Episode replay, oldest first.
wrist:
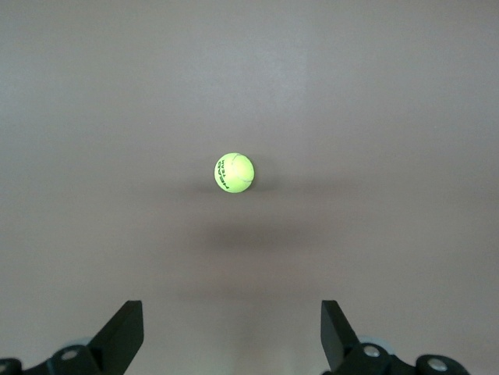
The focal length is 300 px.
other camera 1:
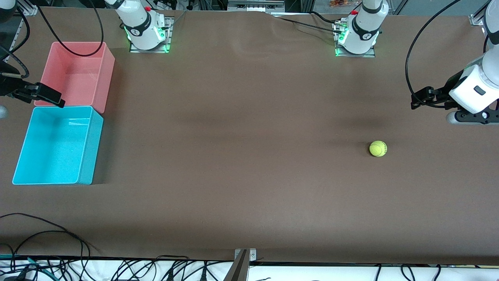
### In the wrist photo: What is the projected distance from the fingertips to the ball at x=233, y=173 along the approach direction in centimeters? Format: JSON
{"estimate_cm": 32.7}

